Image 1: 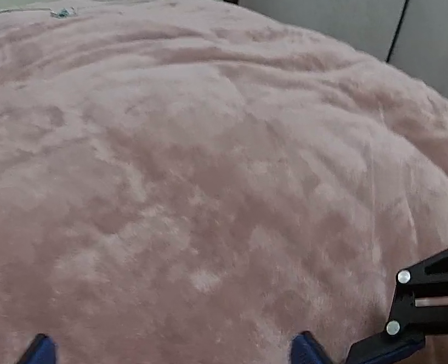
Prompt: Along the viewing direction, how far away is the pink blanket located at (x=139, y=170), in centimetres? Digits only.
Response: 22.5

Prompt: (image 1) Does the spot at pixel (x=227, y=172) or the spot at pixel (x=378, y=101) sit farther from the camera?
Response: spot at pixel (x=378, y=101)

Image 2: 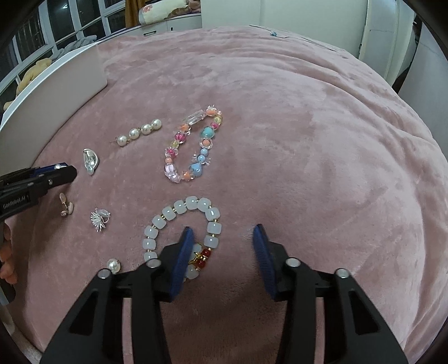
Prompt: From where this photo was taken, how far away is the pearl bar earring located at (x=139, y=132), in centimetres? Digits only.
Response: 16.4

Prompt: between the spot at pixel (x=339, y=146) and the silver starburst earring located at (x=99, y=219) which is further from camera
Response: spot at pixel (x=339, y=146)

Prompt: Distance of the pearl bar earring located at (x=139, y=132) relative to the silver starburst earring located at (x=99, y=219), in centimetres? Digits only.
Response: 9.9

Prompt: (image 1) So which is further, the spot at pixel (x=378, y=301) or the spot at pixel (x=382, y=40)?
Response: spot at pixel (x=382, y=40)

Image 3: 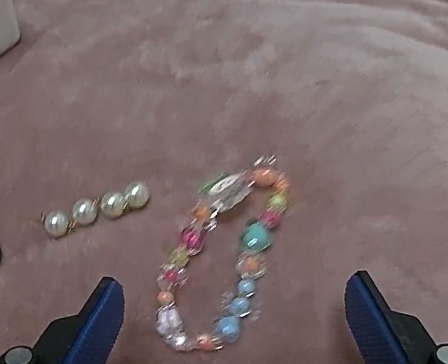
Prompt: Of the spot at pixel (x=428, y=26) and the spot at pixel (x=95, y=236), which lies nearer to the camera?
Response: spot at pixel (x=95, y=236)

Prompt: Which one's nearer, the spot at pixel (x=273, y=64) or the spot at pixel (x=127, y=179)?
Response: spot at pixel (x=127, y=179)

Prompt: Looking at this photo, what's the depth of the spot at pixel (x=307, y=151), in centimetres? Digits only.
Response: 18.6

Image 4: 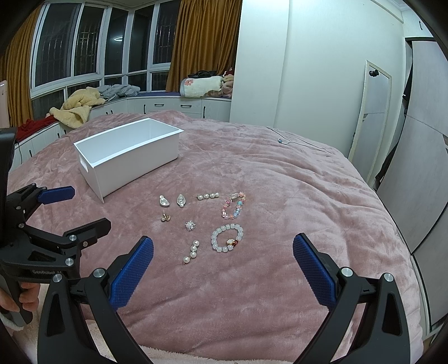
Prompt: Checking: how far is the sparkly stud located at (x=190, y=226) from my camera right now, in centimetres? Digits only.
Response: 33.3

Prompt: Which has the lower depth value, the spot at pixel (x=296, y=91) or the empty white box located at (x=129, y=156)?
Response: empty white box located at (x=129, y=156)

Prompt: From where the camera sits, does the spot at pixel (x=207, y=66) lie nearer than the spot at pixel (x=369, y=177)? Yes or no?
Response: no

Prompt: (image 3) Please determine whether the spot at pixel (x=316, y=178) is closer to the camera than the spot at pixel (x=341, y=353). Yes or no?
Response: no

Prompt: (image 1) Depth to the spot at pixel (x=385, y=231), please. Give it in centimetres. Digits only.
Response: 23.0

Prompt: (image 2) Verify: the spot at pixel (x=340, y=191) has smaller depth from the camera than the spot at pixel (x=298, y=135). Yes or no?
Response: yes

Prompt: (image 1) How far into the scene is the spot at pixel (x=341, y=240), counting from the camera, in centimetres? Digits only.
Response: 21.4

